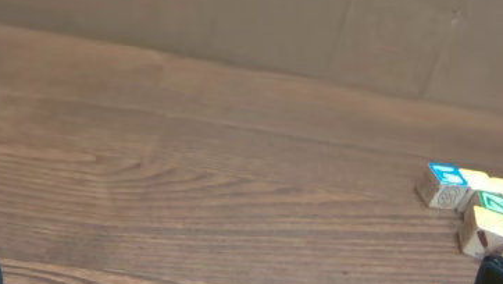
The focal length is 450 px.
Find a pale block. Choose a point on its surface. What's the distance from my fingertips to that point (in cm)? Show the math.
Where the fingertips would meet: at (226, 280), depth: about 9.5 cm
Pale block: at (441, 188), depth: about 41.1 cm
Ahead = object depth - fingertip depth = 41.1 - 9.5 = 31.6 cm
Right of the fingertips: about 19.3 cm
Down from the fingertips: about 2.9 cm
Straight-line distance = sqrt(ahead^2 + right^2 + down^2) = sqrt(31.6^2 + 19.3^2 + 2.9^2) = 37.1 cm
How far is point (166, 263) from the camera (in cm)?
30.7
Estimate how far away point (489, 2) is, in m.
0.584
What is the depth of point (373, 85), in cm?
64.3
